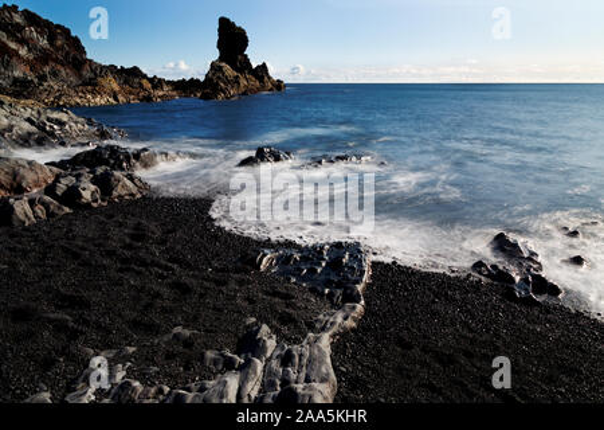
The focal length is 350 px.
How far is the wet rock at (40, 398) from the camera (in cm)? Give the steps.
Opposite edges: (24, 400), (52, 400)
Actual size ≈ 37.5 cm
Apparent size = 52 - 24 = 28 px
Distance = focal length · actual size / apparent size = 350 · 37.5 / 28 = 468.8 cm
